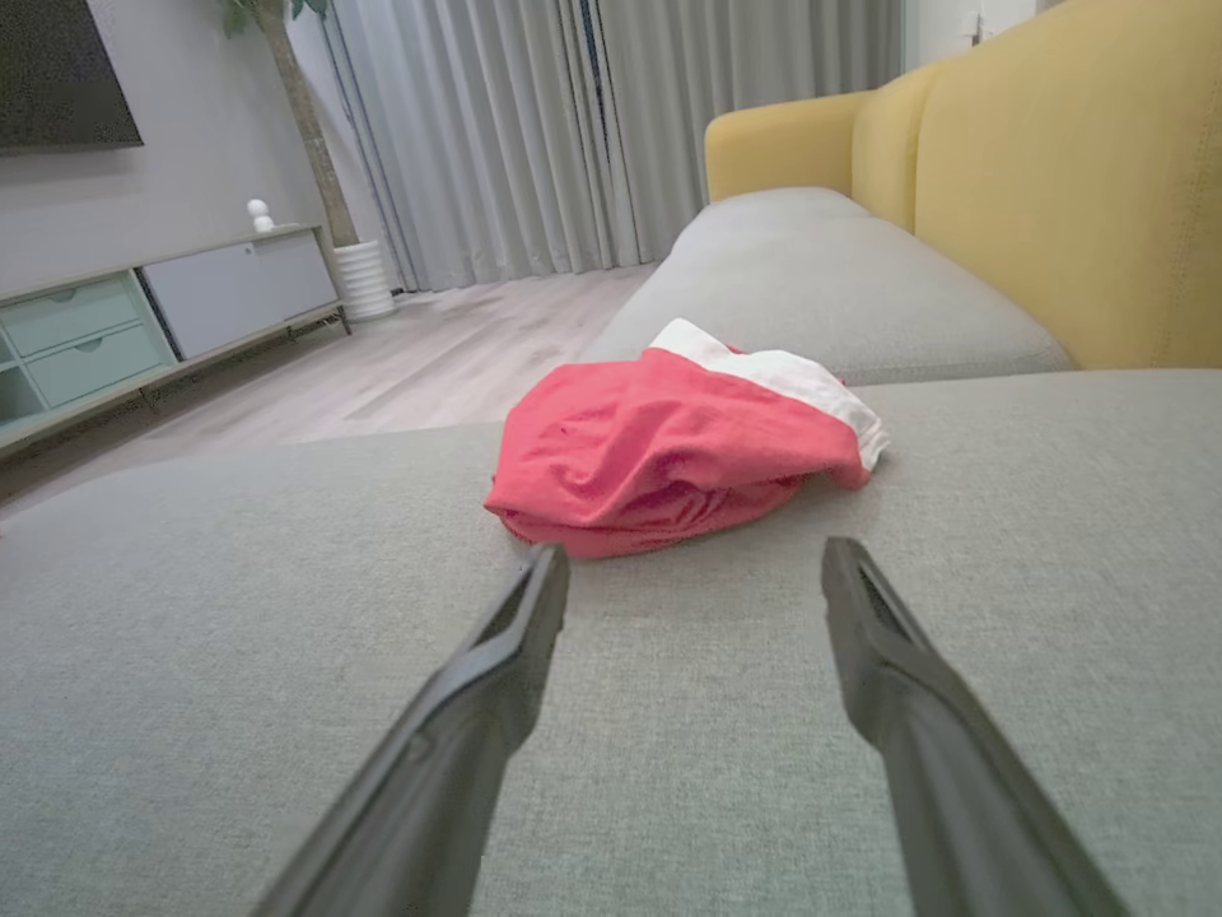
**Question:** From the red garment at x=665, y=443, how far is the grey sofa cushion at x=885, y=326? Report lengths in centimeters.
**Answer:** About 49.8 cm

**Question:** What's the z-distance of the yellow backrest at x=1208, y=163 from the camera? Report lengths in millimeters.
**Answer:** About 480 mm

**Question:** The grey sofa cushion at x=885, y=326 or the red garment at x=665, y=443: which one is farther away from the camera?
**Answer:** The grey sofa cushion

